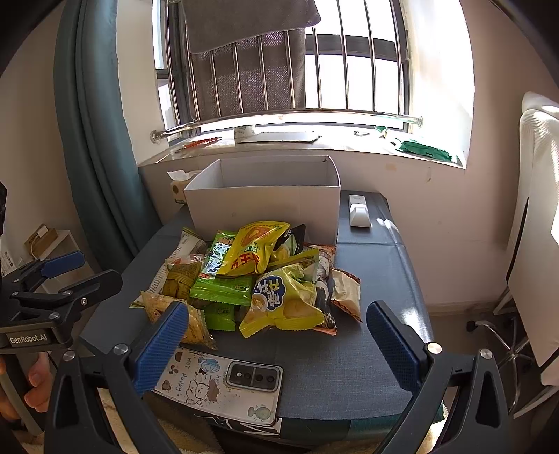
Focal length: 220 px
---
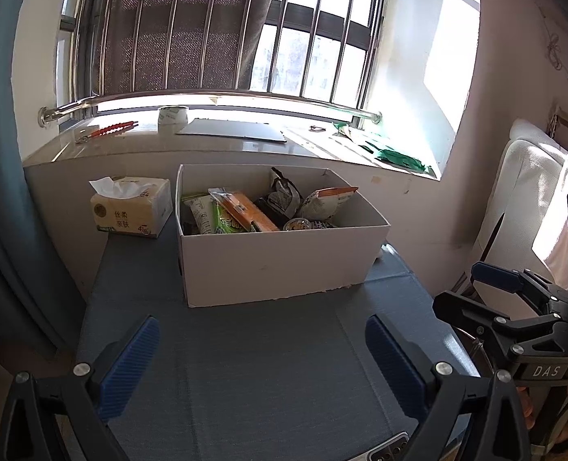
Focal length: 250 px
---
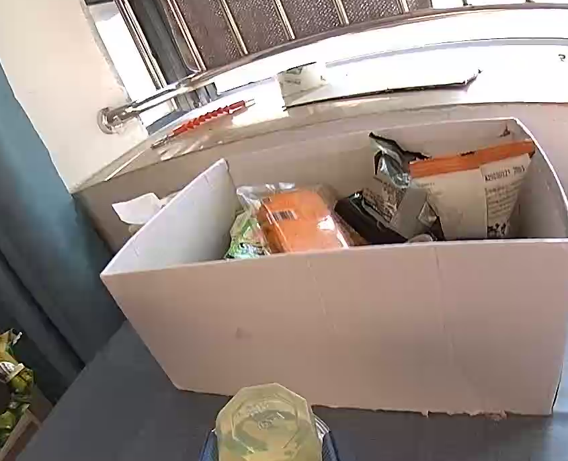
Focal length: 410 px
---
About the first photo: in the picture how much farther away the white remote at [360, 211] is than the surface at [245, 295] About 18.1 centimeters further away.
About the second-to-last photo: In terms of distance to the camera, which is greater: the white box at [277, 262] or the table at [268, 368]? I'd go with the white box.
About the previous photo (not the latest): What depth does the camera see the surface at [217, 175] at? Approximately 41.6 centimeters.
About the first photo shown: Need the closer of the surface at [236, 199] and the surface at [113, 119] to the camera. The surface at [236, 199], by the look of it.
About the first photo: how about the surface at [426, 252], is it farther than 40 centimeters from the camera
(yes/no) yes
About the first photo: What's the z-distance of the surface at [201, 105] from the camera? The camera is 92.0 centimeters from the surface at [201, 105].
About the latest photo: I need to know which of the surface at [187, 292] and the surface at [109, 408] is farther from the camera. The surface at [109, 408] is the farther one.
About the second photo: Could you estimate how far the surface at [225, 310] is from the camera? I'd say 31.3 centimeters.
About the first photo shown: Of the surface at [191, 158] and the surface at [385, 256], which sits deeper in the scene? My answer is the surface at [191, 158].
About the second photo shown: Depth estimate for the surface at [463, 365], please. Close to 28.5 centimeters.
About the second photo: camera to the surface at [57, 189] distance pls 38.9 centimeters from the camera.
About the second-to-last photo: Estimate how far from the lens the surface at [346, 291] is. It's 38.6 centimeters away.
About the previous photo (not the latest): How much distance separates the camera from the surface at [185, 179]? The surface at [185, 179] sits about 39.9 centimeters away.
